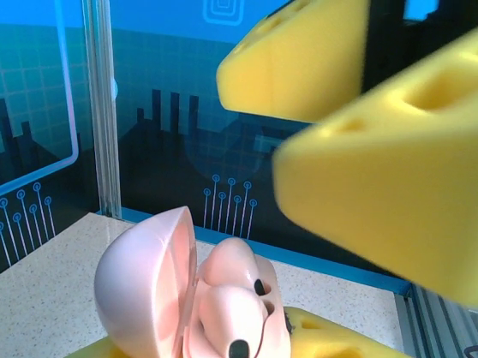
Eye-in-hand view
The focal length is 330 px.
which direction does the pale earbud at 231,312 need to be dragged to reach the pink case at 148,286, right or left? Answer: Left.
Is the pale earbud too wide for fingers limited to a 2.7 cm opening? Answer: No.
